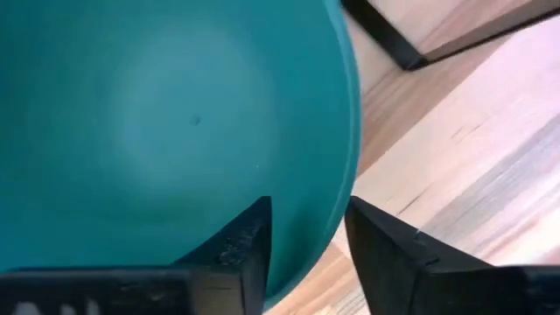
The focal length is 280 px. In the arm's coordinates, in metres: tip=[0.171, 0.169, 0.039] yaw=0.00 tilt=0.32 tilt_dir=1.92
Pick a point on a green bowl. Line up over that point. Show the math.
Green bowl: at (179, 101)
Spot straight below the gripper: (308, 209)
Offset right in the picture ≈ -0.072 m
Offset up in the picture ≈ 0.050 m
Picture right, in the arm's axes = (cos(yaw), sin(yaw)) = (cos(0.00), sin(0.00)) = (1.000, 0.000)
Picture up, in the arm's axes = (-sin(yaw), cos(yaw)) = (0.000, 1.000)
Move = offset right · picture right + offset up · picture up = -0.072 · (1.000, 0.000) + 0.050 · (0.000, 1.000) = (-0.072, 0.050) m
Target = tip + move = (0.171, 0.169) + (-0.072, 0.050) = (0.099, 0.219) m
Distance to move = √((-0.072)² + 0.050²) = 0.088 m
Lined up already (within 0.02 m)? 0.088 ≥ 0.02, so no
